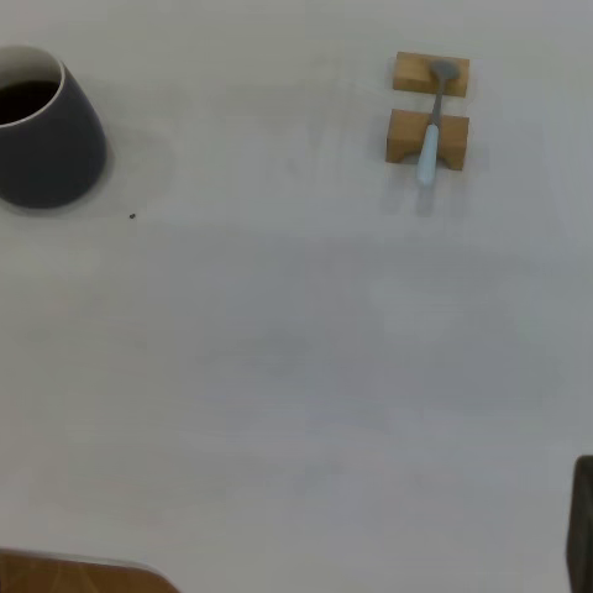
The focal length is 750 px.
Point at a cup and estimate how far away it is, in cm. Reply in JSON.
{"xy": [47, 145], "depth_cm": 50.2}
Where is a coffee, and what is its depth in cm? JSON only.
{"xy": [15, 101], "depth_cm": 53.5}
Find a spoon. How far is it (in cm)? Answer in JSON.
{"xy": [446, 71], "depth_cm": 60.9}
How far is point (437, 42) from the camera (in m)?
0.649
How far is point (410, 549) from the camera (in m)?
0.448
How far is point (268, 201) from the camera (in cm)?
56.4
